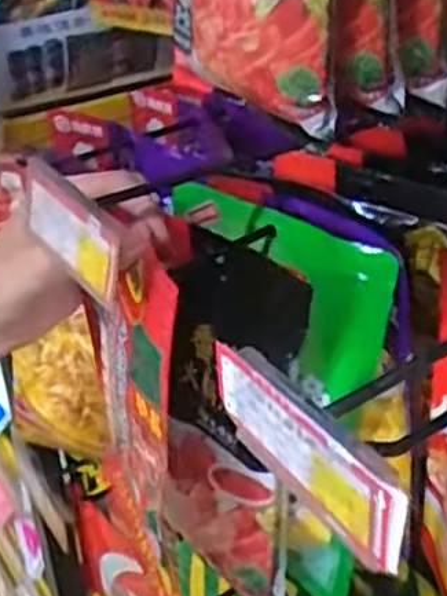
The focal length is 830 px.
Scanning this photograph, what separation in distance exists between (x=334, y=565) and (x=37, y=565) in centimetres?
67.2

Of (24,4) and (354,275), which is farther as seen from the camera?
(24,4)

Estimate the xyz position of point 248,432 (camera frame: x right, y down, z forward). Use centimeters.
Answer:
(1.0, 5.1, 32.9)

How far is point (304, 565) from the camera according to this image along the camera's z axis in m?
0.571

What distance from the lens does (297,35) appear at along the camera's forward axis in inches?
17.29

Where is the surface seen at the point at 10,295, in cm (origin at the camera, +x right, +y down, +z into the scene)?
(-11.4, -0.3, 46.2)

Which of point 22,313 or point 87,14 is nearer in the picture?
point 22,313

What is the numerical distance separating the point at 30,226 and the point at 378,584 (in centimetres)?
39.6

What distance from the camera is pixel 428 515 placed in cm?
56.8

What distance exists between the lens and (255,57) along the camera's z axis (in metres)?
0.464

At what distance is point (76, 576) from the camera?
0.969 m

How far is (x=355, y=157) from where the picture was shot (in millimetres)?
582

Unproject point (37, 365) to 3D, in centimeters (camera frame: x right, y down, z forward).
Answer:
(-14.2, 5.0, 66.5)

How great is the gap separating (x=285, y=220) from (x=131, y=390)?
5.35 inches

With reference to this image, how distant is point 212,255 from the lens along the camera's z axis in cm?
48.3

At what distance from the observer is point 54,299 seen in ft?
1.551

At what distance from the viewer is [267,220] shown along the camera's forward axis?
0.507m

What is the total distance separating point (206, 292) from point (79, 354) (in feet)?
0.630

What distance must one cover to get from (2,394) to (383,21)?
0.711 m

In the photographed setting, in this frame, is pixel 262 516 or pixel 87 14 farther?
pixel 87 14

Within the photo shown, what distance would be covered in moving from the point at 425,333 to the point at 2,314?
243 millimetres
